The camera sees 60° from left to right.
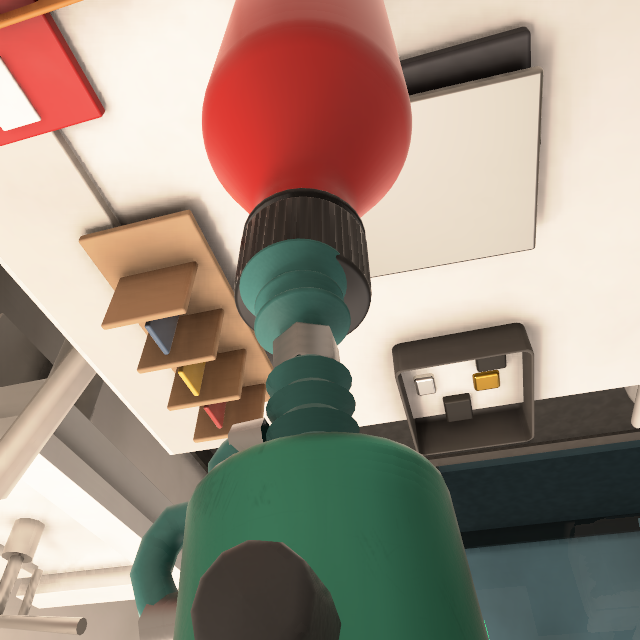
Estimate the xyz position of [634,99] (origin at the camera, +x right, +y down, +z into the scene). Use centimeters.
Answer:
(21.3, -15.0, 37.3)

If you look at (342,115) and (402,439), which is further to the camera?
(402,439)

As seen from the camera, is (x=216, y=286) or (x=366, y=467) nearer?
(x=366, y=467)

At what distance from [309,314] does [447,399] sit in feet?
1.729

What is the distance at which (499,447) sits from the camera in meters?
2.286

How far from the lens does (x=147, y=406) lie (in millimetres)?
611

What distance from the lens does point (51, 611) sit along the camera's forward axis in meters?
1.376

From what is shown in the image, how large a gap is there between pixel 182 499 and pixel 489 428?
5.724 feet

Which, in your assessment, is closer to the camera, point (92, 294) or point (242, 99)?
point (242, 99)

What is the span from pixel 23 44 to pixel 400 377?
0.416 meters

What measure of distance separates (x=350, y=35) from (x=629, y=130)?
31.6cm

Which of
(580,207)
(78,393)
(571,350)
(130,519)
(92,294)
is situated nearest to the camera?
(580,207)

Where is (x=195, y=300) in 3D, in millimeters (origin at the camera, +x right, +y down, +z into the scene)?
(-108, -17, 478)

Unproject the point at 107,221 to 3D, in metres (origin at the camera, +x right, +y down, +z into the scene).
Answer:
(-0.168, -0.078, 0.435)

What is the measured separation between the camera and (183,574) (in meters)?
0.070

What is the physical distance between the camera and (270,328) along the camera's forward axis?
0.110 metres

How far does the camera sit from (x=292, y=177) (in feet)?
0.464

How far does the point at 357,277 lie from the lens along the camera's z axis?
0.122 m

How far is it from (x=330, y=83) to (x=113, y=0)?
25.6 cm

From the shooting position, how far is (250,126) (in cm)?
15.3

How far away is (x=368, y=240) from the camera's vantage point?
0.417 m

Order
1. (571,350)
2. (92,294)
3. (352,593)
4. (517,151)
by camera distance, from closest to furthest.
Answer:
(352,593) → (517,151) → (92,294) → (571,350)

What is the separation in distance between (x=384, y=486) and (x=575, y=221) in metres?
0.437
